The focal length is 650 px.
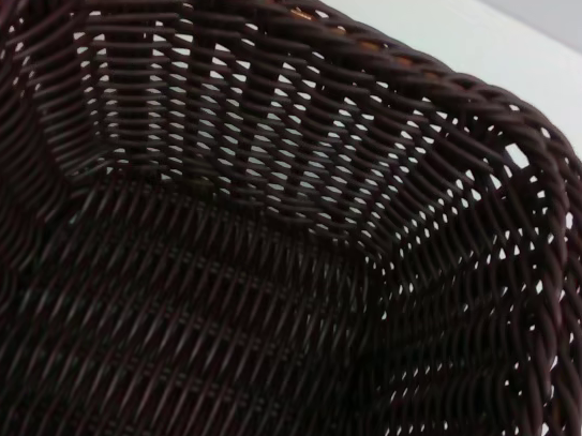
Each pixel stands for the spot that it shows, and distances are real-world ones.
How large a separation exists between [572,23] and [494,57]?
5.0cm

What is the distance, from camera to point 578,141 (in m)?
0.393

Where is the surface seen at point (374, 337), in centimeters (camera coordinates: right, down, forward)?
(3.8, 5.4, 28.9)

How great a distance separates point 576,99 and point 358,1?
0.501 feet

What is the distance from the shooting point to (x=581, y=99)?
418mm

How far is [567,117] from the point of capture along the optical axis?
0.403 metres

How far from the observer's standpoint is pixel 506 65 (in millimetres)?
417

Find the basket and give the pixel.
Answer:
[283,239]

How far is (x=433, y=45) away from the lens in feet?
1.341

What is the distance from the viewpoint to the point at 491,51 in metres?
0.421

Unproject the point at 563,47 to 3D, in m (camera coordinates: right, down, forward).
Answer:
(0.177, -0.111, 0.422)

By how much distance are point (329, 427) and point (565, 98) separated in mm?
269

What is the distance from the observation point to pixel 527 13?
414 mm

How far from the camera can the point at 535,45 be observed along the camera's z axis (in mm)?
426
